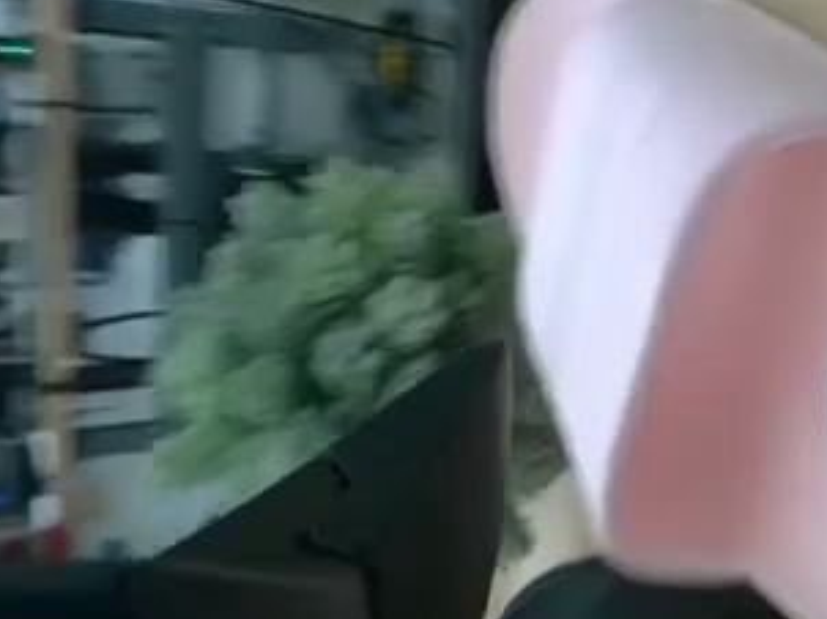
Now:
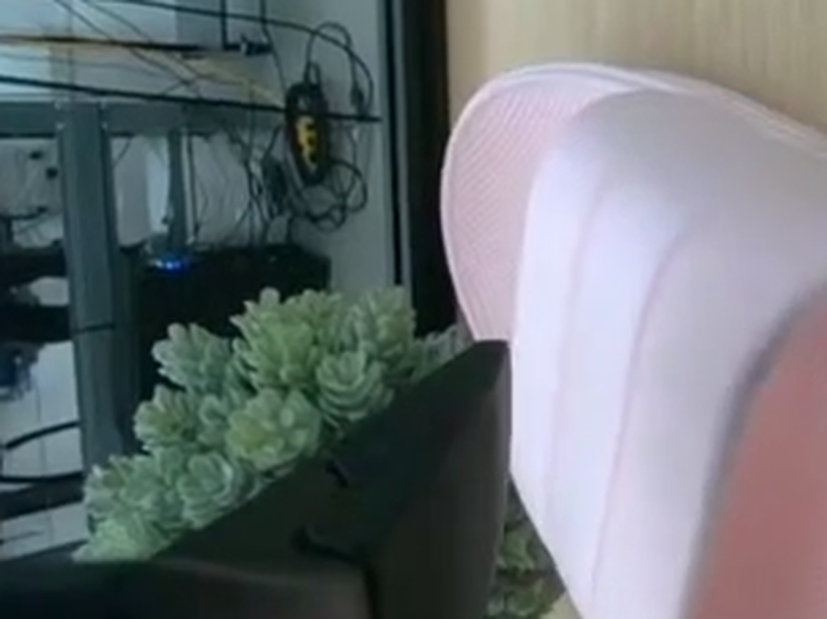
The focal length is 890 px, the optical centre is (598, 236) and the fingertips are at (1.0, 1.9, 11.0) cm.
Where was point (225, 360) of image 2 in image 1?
[292, 216]
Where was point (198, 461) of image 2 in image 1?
[260, 291]
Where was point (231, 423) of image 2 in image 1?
[291, 263]
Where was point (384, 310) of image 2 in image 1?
[438, 184]
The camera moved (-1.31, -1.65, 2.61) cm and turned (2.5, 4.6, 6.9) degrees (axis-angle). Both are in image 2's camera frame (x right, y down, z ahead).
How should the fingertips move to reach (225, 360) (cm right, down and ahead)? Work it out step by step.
Same point in image 1: (292, 216)
Lens distortion: small
Without the rotation = (292, 216) rotated by (-2.5, -4.6, -6.9) degrees = (212, 297)
Disparity in y = 297 - 360 = -63 px
Pixels from centre = 297 - 236 = 61 px
Depth = (focal length × move down - pixels from centre × move ahead) / disparity = (890 × (-1.65) - 61 × 2.61) / (-63) = (-1468.5 - 159.21) / (-63) = -1627.71 / (-63) = 25.8 cm
Right of the camera = (x - centre x) × depth / focal length = (225 - 598) × 25.8 / 890 = -10.8 cm
Down from the camera = (y - centre y) × depth / focal length = (360 - 236) × 25.8 / 890 = 3.6 cm
From the fingertips = (right, down, depth) - fingertips = (-10.8, 3.6, 25.8) - (1.0, 1.9, 11.0) = (-11.8, 1.7, 14.8) cm
Would the fingertips close on that exact spot? no
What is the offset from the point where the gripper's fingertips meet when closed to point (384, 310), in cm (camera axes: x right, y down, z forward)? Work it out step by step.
Same point in image 1: (438, 184)
Lens distortion: small
Without the rotation = (438, 184) rotated by (-2.5, -4.6, -6.9) degrees = (361, 246)
Disparity in y = 246 - 310 = -64 px
Pixels from centre = 246 - 236 = 10 px
Depth = (focal length × move down - pixels from centre × move ahead) / disparity = (890 × (-1.65) - 10 × 2.61) / (-64) = (-1468.5 - 26.1) / (-64) = -1494.6 / (-64) = 23.4 cm
Right of the camera = (x - centre x) × depth / focal length = (384 - 598) × 23.4 / 890 = -5.6 cm
Down from the camera = (y - centre y) × depth / focal length = (310 - 236) × 23.4 / 890 = 1.9 cm
From the fingertips = (right, down, depth) - fingertips = (-5.6, 1.9, 23.4) - (1.0, 1.9, 11.0) = (-6.6, 0.0, 12.4) cm
Would the fingertips close on that exact spot? no
